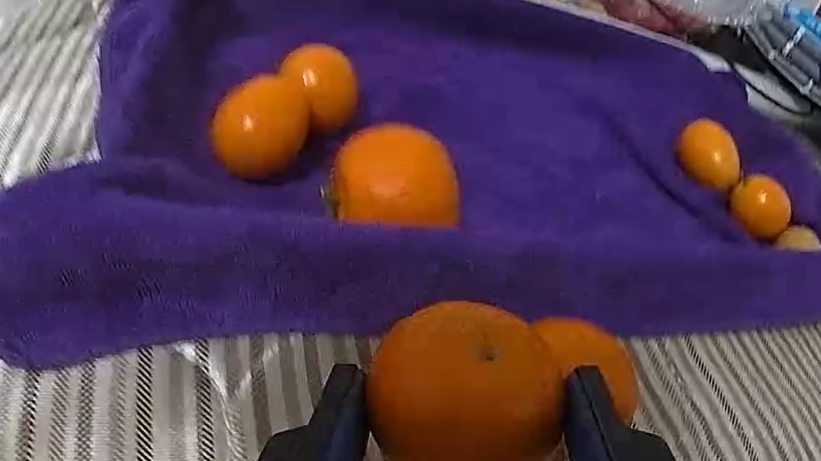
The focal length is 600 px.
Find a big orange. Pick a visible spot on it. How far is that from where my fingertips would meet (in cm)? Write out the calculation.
Where the fingertips would meet: pixel (464, 383), depth ≈ 13.1 cm
Big orange: pixel (464, 398), depth ≈ 10.5 cm
Ahead = object depth - fingertip depth = 10.5 - 13.1 = -2.6 cm
Right of the fingertips ≈ 0.0 cm
Down from the fingertips ≈ -0.4 cm
Total distance = √(ahead² + right² + down²) = √((-2.6)² + 0.0² + (-0.4)²) = 2.6 cm
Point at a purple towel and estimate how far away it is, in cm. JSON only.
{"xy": [524, 98], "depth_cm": 30.7}
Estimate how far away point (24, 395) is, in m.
0.12
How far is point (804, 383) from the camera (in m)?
0.22
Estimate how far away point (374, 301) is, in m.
0.16
